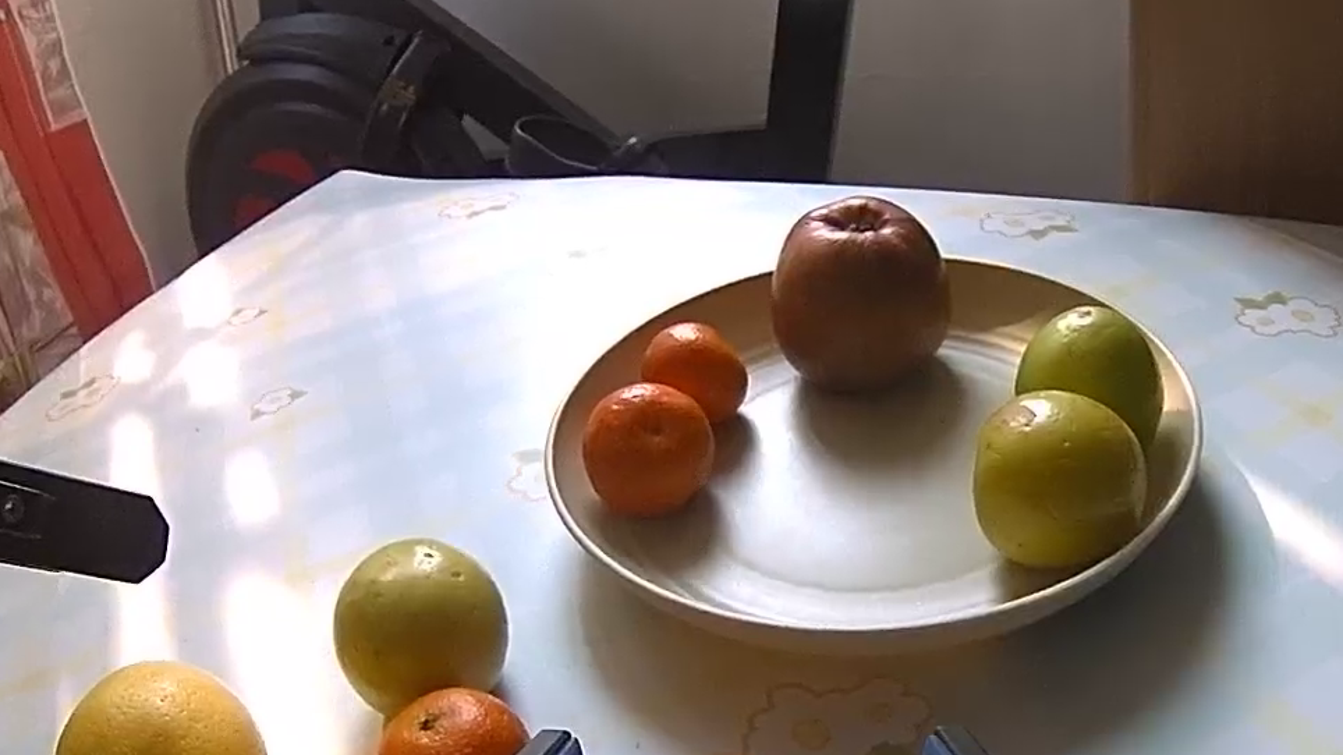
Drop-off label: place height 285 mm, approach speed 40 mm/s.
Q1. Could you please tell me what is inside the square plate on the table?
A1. The plate is round, and it holds fruit.

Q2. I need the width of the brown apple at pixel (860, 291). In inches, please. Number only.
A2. 2.3

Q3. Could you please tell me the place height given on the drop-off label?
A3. The place height on the label is 285 mm.

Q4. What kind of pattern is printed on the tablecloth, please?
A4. White flowers with leaves.

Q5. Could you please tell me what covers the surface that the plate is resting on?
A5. A pale floral tablecloth.

